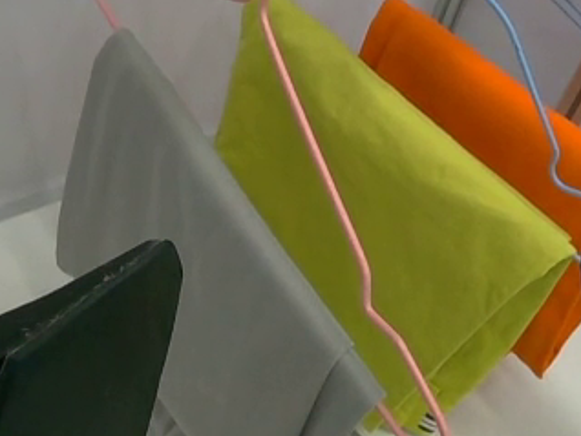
Out of the spot at <97, 108> and the spot at <33, 234>, which one is the farther away? -> The spot at <33, 234>.
What's the z-distance of the spot at <565, 391> from the camera? -> 71.6 cm.
How far off is the spot at <490, 13> from whoever took this picture? -> 100.1 cm.
How far into the scene is the spot at <340, 378>, counting from the camera? -> 34.8 cm.
Who's farther from the camera here, the spot at <110, 99> or the spot at <302, 360>? -> The spot at <110, 99>.
What's the length of the vector from the spot at <302, 360> to the spot at <340, 378>? -> 2.5 cm.
